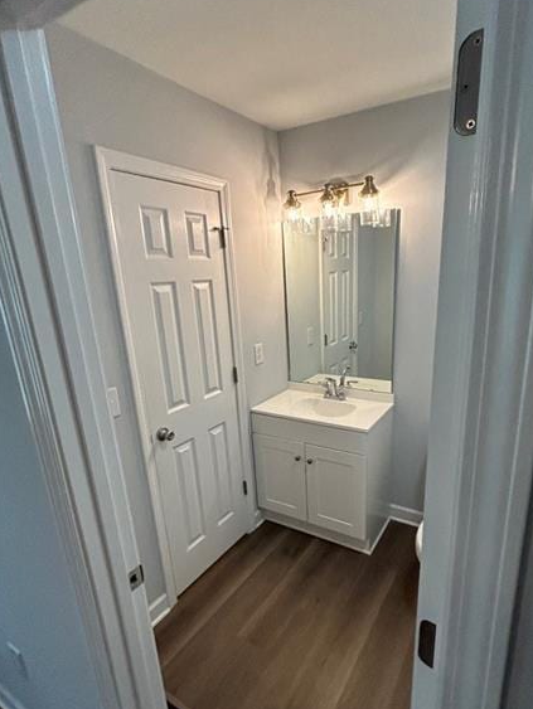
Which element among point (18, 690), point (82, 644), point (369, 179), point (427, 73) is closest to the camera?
point (82, 644)

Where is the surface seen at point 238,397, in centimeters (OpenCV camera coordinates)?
(-15, 26, 217)

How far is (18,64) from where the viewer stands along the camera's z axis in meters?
0.70

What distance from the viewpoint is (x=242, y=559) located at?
2.11m

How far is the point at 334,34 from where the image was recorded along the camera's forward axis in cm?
138

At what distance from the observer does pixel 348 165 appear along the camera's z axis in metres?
2.12

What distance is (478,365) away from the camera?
371mm

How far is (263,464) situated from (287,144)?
6.13ft

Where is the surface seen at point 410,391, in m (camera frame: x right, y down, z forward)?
(0.84, 0.22, 2.13)

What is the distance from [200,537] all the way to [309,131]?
2.28 m

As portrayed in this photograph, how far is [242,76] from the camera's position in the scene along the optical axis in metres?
1.66

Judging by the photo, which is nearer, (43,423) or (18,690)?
(43,423)

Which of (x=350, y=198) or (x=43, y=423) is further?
(x=350, y=198)

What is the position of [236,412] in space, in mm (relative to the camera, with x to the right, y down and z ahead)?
(-161, 342, 2169)

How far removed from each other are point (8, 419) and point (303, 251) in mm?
1846

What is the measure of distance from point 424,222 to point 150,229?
1.34 metres

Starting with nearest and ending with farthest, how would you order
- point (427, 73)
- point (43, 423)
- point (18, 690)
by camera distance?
point (43, 423)
point (18, 690)
point (427, 73)

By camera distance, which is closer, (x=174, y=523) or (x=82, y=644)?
(x=82, y=644)

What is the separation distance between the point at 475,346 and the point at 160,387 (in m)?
1.55

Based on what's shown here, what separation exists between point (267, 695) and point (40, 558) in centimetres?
107

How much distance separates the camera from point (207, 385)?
6.51 ft

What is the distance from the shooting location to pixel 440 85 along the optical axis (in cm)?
178

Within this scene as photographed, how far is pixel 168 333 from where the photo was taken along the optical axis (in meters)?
1.78
